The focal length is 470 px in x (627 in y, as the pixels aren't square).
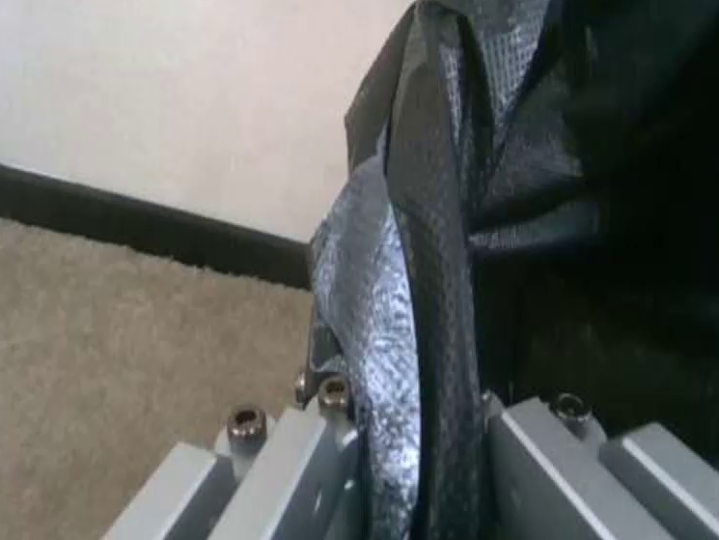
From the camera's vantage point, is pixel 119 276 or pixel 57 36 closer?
pixel 57 36

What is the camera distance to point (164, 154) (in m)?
0.463

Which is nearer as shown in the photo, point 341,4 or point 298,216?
point 341,4

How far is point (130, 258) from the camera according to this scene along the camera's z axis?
20.37 inches

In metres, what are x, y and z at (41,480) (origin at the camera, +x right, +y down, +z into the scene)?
(-0.262, 0.130, 0.381)

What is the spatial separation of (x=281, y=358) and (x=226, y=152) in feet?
0.598

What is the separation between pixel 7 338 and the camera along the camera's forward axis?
424mm

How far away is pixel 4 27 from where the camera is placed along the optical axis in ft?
1.220

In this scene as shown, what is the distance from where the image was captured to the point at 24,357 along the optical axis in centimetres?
42.3

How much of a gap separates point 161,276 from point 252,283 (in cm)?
10.3

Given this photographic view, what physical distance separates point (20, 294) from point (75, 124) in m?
0.138

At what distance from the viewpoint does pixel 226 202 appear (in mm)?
506

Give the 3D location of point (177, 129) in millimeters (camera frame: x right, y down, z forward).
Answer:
(-177, -102, 448)

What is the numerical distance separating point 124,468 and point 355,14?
36.1cm

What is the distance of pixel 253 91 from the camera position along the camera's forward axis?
43.5 centimetres

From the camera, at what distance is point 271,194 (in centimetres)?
50.7

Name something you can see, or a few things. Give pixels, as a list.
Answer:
- trash bag [422,279]
